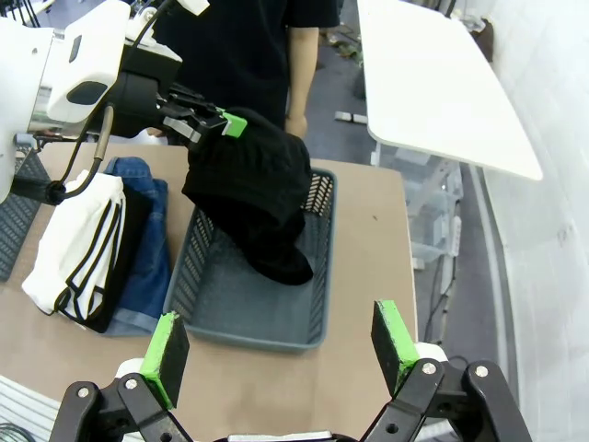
depth at the point at (267, 69)	75 centimetres.
sensor-to-point at (181, 253) distance	47 centimetres.
depth of the point at (103, 162)	70 centimetres.
camera-nearest of the point at (414, 130) and the point at (376, 230)	The point at (376, 230).
lens-to-point at (402, 195) distance	72 centimetres.
Euclidean the point at (245, 273)–the point at (414, 130)	60 centimetres.
straight-line distance the point at (103, 162) to the point at (181, 253)	42 centimetres.
